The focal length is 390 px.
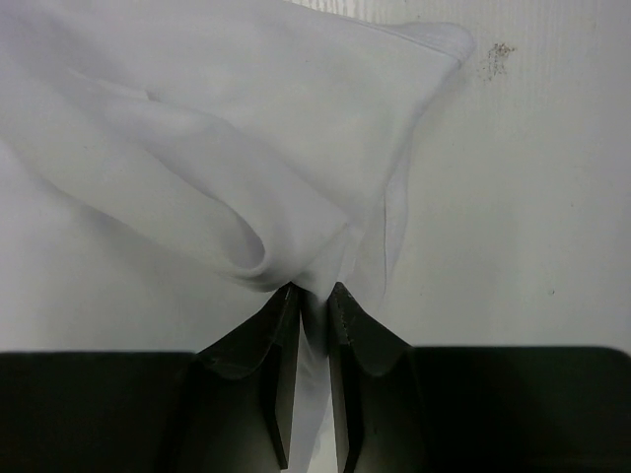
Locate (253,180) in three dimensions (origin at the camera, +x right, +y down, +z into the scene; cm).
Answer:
(-2.5, -2.3, 16.6)

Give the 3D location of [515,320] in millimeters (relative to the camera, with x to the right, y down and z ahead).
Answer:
(123, 52, 234)

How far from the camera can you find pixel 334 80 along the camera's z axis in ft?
0.58

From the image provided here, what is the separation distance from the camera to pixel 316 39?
0.17 meters

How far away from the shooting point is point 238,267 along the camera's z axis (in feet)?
0.54

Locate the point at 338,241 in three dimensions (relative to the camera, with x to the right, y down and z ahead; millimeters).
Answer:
(12, 3, 177)

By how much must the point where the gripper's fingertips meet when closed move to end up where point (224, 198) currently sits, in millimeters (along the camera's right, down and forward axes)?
(-37, -36, 16)

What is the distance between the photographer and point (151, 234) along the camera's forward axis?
173 millimetres

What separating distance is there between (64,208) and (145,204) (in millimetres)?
43

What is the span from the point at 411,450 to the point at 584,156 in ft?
0.79

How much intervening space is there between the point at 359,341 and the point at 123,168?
12.9 centimetres

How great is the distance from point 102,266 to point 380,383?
0.586 feet

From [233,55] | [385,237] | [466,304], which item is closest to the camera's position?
[233,55]

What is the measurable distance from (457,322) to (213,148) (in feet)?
0.55

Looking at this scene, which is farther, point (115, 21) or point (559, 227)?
point (559, 227)

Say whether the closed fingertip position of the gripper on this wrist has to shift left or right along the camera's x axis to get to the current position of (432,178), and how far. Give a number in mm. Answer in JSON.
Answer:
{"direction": "right", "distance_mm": 63}

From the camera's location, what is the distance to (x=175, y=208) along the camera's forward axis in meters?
0.17

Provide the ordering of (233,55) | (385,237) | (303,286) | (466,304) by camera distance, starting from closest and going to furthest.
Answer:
(303,286)
(233,55)
(385,237)
(466,304)

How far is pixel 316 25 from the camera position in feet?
0.57

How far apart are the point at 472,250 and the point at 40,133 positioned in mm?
219

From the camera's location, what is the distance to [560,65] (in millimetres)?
204

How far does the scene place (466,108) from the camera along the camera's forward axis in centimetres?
20.0

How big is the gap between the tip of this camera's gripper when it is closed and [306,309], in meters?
0.008

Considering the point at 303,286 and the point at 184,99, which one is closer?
the point at 303,286

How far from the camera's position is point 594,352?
0.109ft

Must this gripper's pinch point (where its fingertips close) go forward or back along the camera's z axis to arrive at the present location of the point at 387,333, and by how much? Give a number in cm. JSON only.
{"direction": "back", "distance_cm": 5.6}

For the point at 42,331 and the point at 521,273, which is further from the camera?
the point at 521,273
